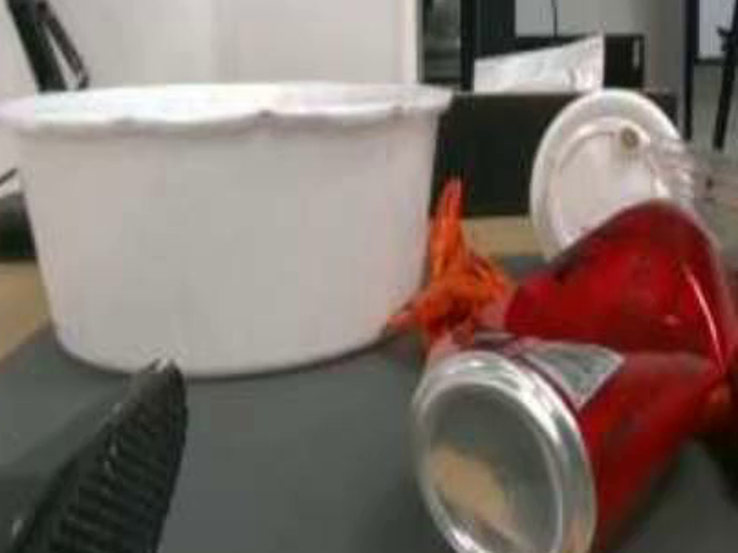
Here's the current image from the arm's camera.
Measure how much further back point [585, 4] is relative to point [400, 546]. 2284 mm
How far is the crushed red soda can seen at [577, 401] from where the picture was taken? 224 mm
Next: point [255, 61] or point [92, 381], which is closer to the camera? point [92, 381]
